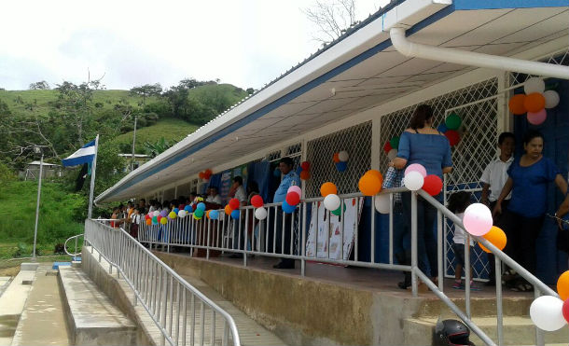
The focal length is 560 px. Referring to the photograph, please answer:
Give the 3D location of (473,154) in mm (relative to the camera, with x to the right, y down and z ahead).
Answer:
(1975, -195, 5906)

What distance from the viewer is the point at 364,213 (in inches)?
300

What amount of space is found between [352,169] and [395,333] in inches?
174

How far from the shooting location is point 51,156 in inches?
2168

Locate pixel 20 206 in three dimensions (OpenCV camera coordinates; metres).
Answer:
(-19.46, 2.48, 41.72)

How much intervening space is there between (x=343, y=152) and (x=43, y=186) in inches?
1706

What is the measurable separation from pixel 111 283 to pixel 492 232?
7.90 m

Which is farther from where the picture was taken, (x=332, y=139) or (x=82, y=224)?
(x=82, y=224)

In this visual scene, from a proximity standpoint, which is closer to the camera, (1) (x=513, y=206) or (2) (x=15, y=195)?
(1) (x=513, y=206)

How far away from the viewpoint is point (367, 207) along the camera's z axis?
7.69 metres

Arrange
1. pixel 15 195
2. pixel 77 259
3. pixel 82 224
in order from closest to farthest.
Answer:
pixel 77 259
pixel 82 224
pixel 15 195

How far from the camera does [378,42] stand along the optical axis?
424 centimetres

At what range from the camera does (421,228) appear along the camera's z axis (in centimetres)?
428

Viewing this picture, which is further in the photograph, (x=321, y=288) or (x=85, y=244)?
(x=85, y=244)

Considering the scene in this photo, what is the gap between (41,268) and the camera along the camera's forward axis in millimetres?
21406

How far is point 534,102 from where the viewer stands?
16.1 feet

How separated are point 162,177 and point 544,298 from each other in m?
14.3

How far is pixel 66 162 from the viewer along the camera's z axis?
53.5ft

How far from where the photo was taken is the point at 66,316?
32.5 feet

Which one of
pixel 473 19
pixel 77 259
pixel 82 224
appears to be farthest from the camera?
pixel 82 224

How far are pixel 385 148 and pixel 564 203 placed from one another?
2820 mm

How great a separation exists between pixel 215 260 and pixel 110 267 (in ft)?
10.5

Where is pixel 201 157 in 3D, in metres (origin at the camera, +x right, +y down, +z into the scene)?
(-1.65, -0.32, 11.30)
